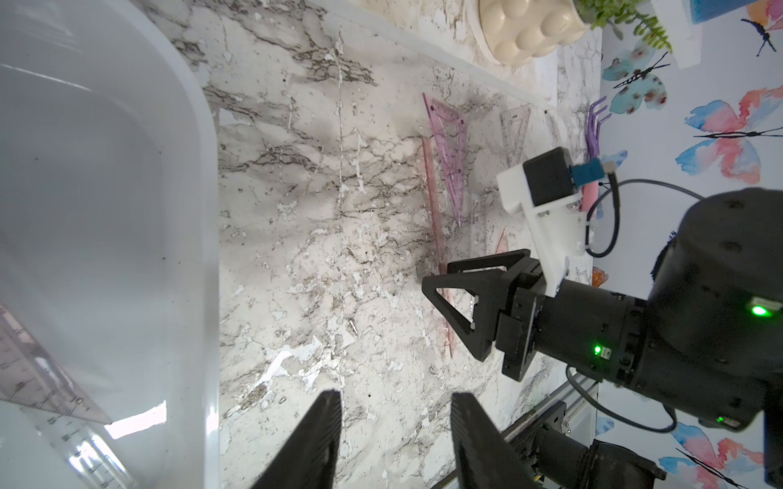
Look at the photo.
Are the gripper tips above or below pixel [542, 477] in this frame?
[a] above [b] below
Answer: a
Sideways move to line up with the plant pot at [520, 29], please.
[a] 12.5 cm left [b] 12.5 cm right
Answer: b
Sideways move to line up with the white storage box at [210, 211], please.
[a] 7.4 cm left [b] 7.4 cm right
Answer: a
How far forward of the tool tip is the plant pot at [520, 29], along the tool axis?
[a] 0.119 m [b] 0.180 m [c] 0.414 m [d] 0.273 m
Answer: d
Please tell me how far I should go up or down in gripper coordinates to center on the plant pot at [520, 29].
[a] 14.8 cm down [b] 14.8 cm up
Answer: b
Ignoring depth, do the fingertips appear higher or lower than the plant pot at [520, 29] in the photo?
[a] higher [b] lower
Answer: b
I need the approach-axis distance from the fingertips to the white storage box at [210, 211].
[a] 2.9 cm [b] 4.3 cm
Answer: b
